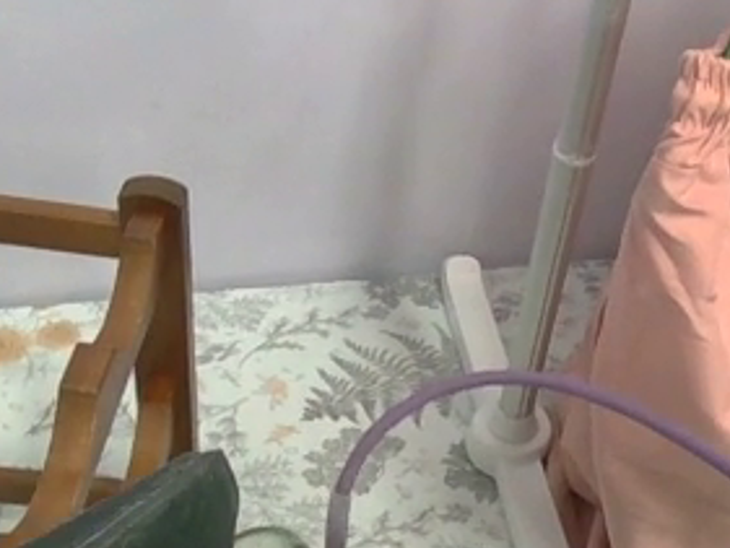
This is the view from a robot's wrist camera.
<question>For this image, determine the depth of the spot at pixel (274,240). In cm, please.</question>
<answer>88.3</answer>
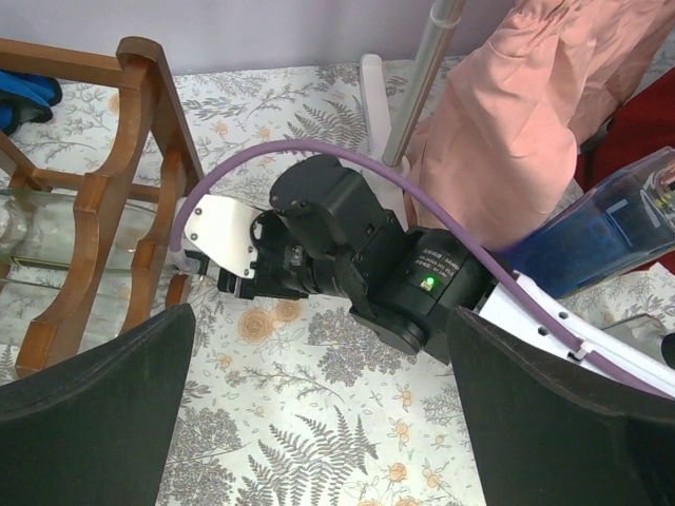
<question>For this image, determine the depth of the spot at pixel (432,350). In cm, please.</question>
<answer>32.0</answer>
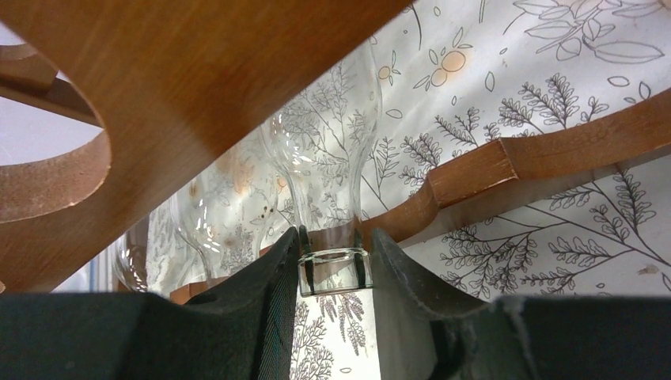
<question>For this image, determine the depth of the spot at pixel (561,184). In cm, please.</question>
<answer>11.6</answer>
